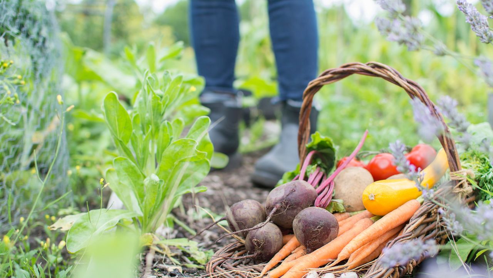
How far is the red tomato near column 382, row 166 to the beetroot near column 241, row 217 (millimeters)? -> 269
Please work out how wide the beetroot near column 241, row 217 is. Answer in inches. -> 2.1
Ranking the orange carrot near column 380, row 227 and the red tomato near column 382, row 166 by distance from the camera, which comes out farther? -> red tomato
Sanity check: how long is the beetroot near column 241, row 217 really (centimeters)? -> 12.3
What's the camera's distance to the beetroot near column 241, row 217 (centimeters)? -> 78.8
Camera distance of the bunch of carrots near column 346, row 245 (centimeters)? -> 74.6
